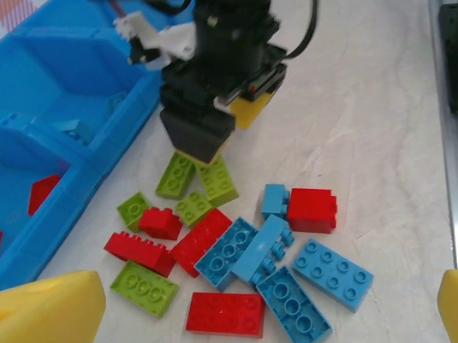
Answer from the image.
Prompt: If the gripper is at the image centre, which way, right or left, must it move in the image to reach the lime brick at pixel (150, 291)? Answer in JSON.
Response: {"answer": "left"}

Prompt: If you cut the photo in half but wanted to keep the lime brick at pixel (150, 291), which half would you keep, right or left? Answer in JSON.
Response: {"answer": "left"}

